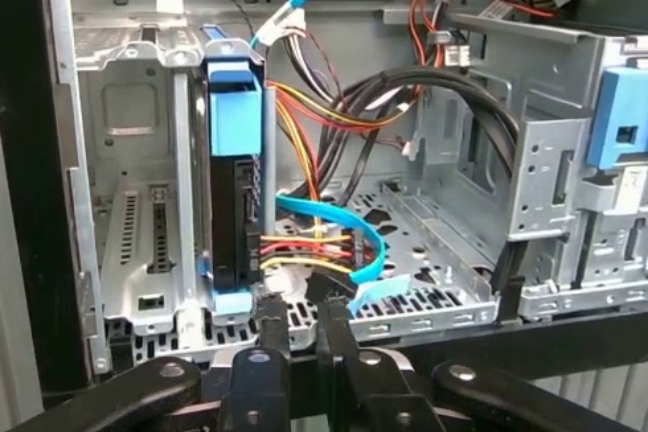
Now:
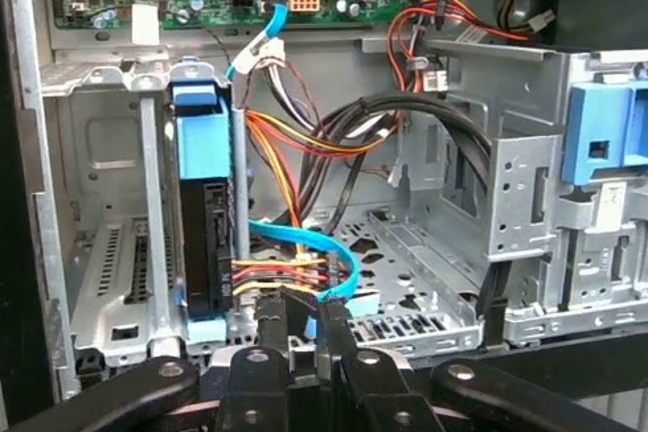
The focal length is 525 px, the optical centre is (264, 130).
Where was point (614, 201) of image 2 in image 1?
[634, 184]
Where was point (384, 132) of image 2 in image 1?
[404, 106]
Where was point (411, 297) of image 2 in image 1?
[426, 271]
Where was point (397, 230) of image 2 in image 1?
[410, 202]
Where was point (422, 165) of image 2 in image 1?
[440, 140]
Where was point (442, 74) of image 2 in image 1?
[465, 49]
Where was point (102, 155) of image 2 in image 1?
[118, 121]
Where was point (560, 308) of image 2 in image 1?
[573, 285]
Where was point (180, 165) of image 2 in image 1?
[212, 142]
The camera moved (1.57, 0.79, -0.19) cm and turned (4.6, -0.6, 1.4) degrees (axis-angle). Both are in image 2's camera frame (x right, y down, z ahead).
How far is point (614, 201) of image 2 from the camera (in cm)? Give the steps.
In image 1: (634, 184)
Lens distortion: small
Corrected for the turn = (634, 184) rotated by (-4.6, 0.6, -1.4) degrees = (648, 218)
Disparity in x = 648 - 614 = 34 px
Pixels from centre = 648 - 264 = 384 px
Depth = (focal length * move right - pixels from centre * move ahead) / disparity = (525 * 1.57 - 384 * (-0.19)) / 34 = (824.25 - (-72.96)) / 34 = 897.21 / 34 = 26.4 cm
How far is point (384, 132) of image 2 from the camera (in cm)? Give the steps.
In image 1: (404, 106)
Lens distortion: small
Corrected for the turn = (404, 106) rotated by (-4.6, 0.6, -1.4) degrees = (410, 145)
Disparity in x = 410 - 384 = 26 px
Pixels from centre = 410 - 264 = 146 px
Depth = (focal length * move right - pixels from centre * move ahead) / disparity = (525 * 1.57 - 146 * (-0.19)) / 26 = (824.25 - (-27.74)) / 26 = 851.99 / 26 = 32.8 cm
